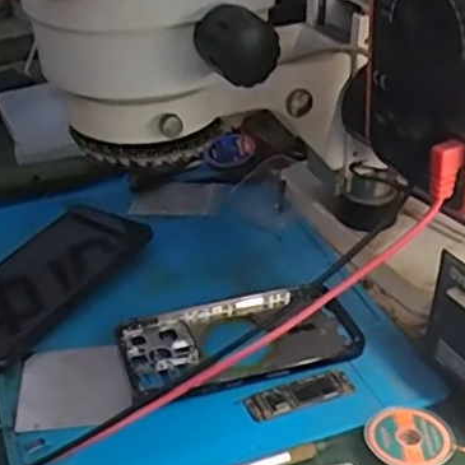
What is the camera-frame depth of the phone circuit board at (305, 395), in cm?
41.7
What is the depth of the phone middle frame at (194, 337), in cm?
45.1
